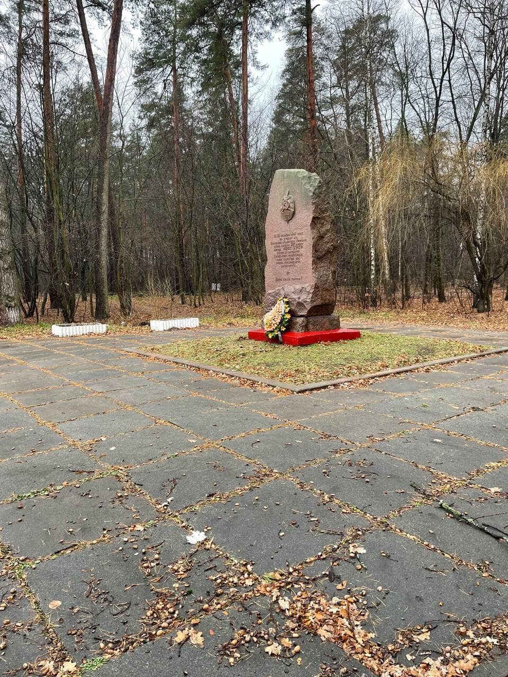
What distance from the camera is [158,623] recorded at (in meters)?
1.51

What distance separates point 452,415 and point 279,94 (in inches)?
652

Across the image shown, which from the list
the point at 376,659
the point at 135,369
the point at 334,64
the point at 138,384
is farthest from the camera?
the point at 334,64

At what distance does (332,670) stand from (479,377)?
4.50 meters

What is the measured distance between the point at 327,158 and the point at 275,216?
914 cm

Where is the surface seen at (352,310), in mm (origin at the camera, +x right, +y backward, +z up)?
(3182, -14414, 913)

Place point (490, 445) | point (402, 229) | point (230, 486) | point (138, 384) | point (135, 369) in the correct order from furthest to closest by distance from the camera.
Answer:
point (402, 229) → point (135, 369) → point (138, 384) → point (490, 445) → point (230, 486)

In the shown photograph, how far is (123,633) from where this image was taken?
1470 mm

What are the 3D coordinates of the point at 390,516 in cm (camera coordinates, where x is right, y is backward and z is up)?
(66, -216, -86)

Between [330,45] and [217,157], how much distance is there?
5.38 meters

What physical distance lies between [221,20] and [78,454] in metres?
14.6

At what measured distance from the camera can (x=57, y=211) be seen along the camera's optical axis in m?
11.4

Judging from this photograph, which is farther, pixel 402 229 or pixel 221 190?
pixel 221 190

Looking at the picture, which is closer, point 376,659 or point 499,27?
point 376,659

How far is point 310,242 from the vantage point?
7.34m

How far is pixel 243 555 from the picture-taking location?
1874 mm

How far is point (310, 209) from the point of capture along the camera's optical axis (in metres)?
7.35

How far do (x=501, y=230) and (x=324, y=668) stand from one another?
10.7m

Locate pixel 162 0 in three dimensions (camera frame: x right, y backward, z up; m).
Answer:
(-2.91, -14.16, 10.72)

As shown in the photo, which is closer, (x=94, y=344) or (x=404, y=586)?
(x=404, y=586)

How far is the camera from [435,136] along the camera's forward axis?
10344mm

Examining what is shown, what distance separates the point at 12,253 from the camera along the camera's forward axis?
11672 millimetres

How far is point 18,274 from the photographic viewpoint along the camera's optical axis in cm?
1347
